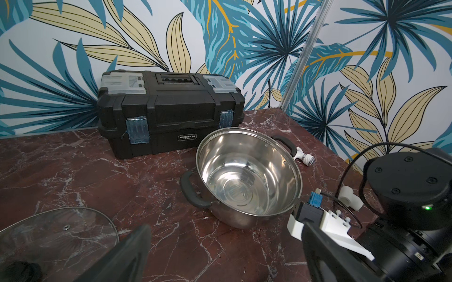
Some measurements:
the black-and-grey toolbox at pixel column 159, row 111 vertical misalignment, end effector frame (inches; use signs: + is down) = 1.3
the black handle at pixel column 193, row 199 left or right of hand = left
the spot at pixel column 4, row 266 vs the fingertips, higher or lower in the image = lower
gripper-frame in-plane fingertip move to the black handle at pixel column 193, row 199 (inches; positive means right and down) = -2.2, 5.0
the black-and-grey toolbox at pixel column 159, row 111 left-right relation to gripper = left
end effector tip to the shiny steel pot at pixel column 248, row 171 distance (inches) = 16.6
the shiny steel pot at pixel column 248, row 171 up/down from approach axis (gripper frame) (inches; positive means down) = 8.9
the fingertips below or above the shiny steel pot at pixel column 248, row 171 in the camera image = below
